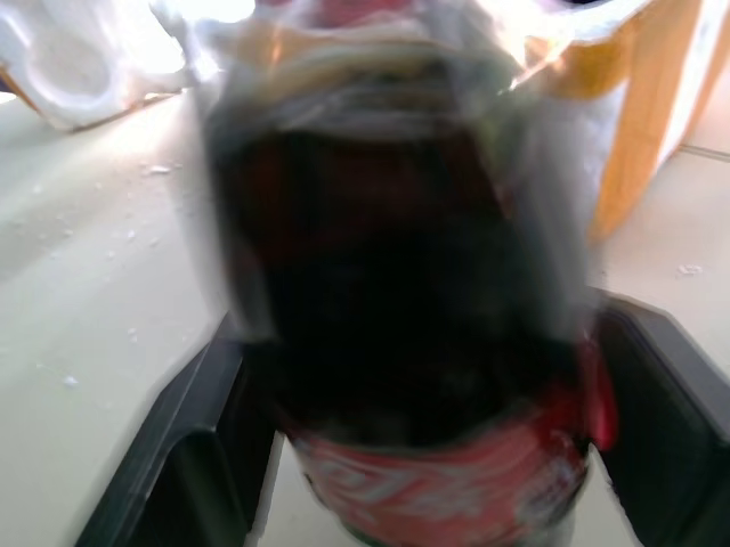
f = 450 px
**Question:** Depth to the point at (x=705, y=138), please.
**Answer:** 22.0cm

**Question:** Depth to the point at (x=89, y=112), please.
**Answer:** 42.3cm

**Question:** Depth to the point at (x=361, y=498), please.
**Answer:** 6.7cm

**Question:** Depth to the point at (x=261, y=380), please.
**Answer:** 6.9cm

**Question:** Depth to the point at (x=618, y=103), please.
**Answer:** 14.5cm

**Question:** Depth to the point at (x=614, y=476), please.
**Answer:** 6.7cm

